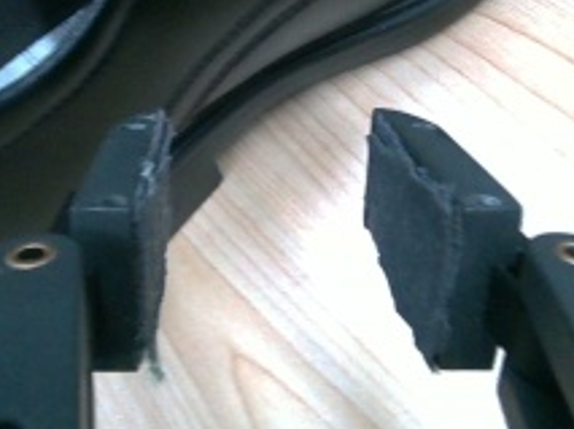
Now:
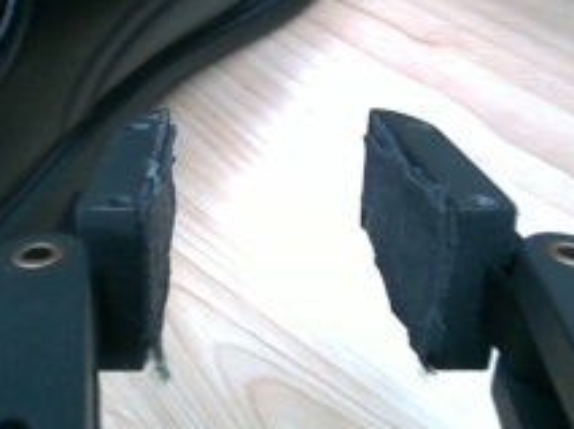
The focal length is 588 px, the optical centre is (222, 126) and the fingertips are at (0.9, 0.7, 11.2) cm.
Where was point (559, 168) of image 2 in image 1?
out of view
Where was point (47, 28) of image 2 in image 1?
[152, 15]
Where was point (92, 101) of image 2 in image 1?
[190, 118]
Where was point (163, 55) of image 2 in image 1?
[277, 65]
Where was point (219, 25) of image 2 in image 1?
[349, 34]
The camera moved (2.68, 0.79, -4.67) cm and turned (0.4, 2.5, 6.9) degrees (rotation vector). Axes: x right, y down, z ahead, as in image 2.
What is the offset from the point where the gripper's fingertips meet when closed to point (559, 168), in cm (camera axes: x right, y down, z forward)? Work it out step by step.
In image 1: out of view, so can't triangulate
Depth ≈ 18.1 cm
Right of the camera = (x - centre x) · depth / focal length = (559 - 222) · 18.1 / 588 = 10.4 cm
Down from the camera = (y - centre y) · depth / focal length = (168 - 126) · 18.1 / 588 = 1.3 cm
From the fingertips = (right, down, depth) - fingertips = (10.4, 1.3, 18.1) - (0.9, 0.7, 11.2) = (9.5, 0.6, 6.9) cm
Between the fingers? no
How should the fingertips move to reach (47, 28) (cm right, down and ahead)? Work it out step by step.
In image 1: (152, 15)
Lens distortion: small
Without the rotation = (152, 15) rotated by (-0.4, -2.5, -6.9) degrees = (113, 29)
Disparity in x = 113 - 47 = 66 px
Pixels from centre = 113 - 222 = -109 px
Depth = (focal length · move right - pixels from centre · move ahead) / disparity = (588 · 2.68 - (-109) · (-4.67)) / 66 = (1575.84 - 509.03) / 66 = 1066.81 / 66 = 16.2 cm
Right of the camera = (x - centre x) · depth / focal length = (47 - 222) · 16.2 / 588 = -4.8 cm
Down from the camera = (y - centre y) · depth / focal length = (28 - 126) · 16.2 / 588 = -2.7 cm
From the fingertips = (right, down, depth) - fingertips = (-4.8, -2.7, 16.2) - (0.9, 0.7, 11.2) = (-5.7, -3.4, 5.0) cm
Between the fingers? no
